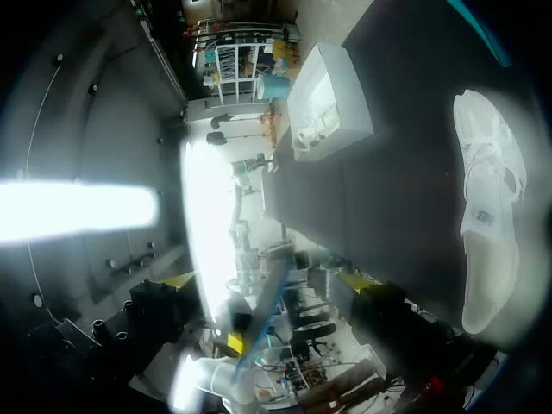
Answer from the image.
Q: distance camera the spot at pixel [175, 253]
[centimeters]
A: 365.1
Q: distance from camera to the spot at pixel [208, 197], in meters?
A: 4.592
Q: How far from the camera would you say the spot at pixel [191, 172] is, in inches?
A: 179.2
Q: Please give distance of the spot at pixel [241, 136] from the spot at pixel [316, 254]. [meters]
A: 3.648
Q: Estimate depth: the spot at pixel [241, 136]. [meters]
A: 4.573
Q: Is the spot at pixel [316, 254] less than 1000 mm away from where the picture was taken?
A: No
